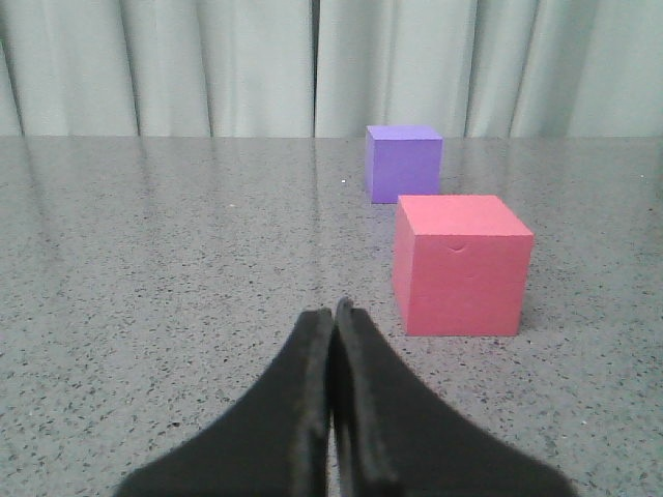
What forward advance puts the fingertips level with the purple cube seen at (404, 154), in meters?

0.342 meters.

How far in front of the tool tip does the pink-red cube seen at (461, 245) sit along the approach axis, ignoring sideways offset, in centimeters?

13.8 centimeters.

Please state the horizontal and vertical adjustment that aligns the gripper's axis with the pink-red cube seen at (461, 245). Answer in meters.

Right 0.067 meters, down 0.026 meters.

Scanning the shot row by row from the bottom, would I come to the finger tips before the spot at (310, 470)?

No.

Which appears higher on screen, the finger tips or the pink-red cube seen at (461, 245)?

The pink-red cube seen at (461, 245).

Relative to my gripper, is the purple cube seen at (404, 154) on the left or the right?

Right.

